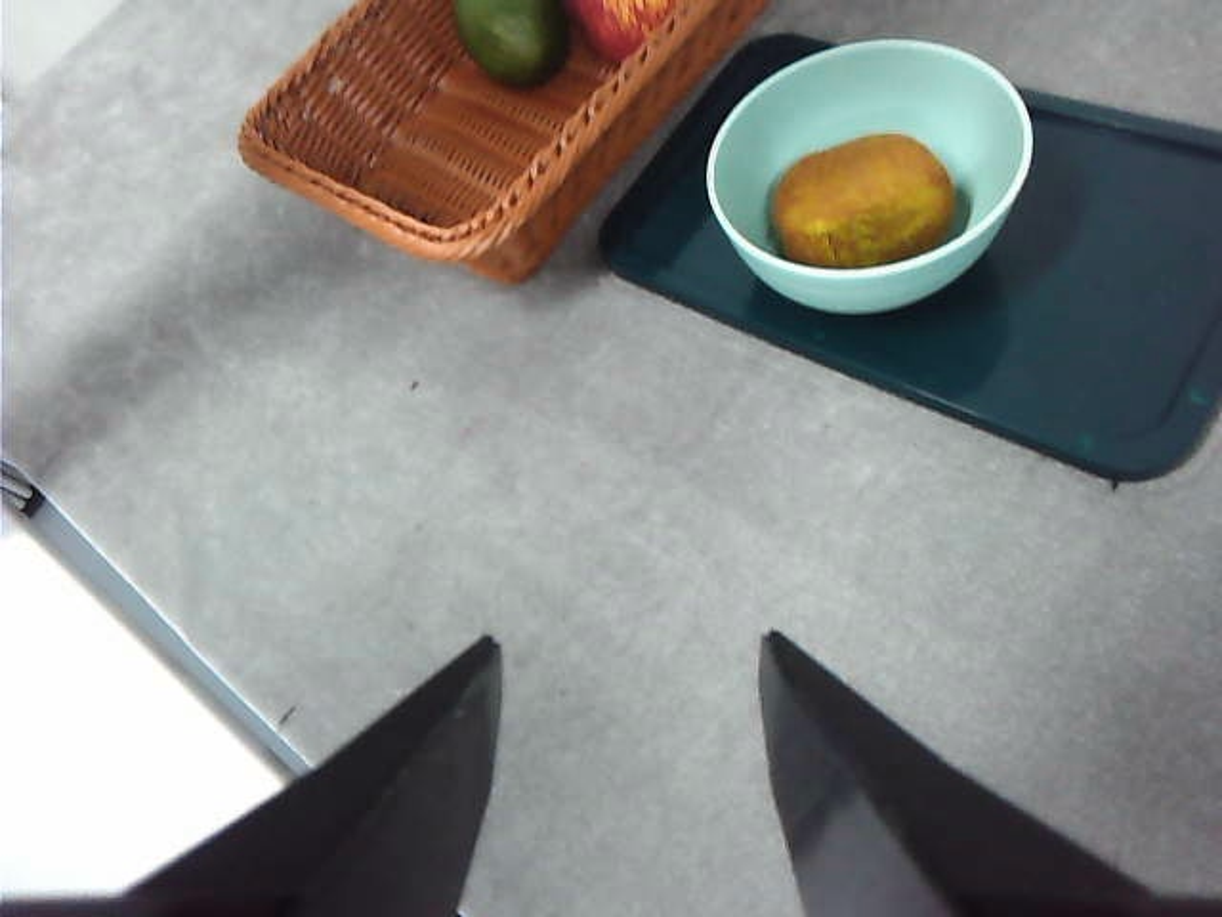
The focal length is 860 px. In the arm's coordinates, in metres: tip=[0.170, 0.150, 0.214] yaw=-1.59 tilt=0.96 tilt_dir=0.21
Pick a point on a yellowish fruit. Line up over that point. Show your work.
Yellowish fruit: at (863, 201)
Spot straight below the gripper: (809, 845)
Error right in the image ≈ 0.052 m
Error up in the image ≈ 0.221 m
Image right, in the arm's axes = (cos(yaw), sin(yaw)) = (cos(-1.59), sin(-1.59)) = (-0.019, -1.000)
Image up, in the arm's axes = (-sin(yaw), cos(yaw)) = (1.000, -0.019)
Move = error right · image right + error up · image up = 0.052 · (-0.019, -1.000) + 0.221 · (1.000, -0.019) = (0.220, -0.056) m
New position = tip + move = (0.170, 0.150) + (0.220, -0.056) = (0.390, 0.094) m
Length of the move = √(0.220² + (-0.056)²) = 0.227 m
Lined up to begin with (within 0.02 m)? 0.227 ≥ 0.02, so no
